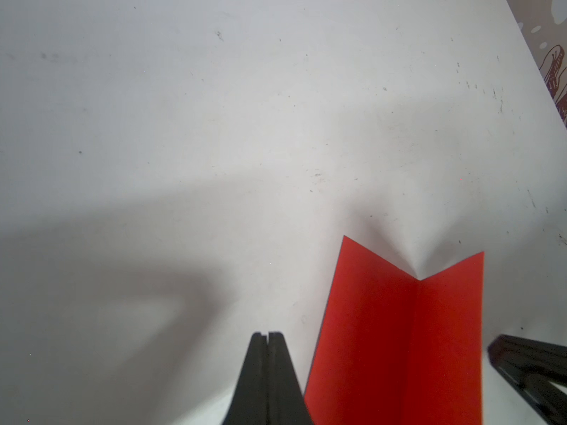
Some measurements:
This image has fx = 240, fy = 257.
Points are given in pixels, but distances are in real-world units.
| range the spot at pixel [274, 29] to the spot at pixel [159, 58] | 8.8 cm |
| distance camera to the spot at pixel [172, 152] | 12.0 cm |
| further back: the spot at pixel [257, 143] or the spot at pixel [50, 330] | the spot at pixel [257, 143] |
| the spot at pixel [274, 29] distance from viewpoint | 17.0 cm |
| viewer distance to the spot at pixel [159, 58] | 12.7 cm |
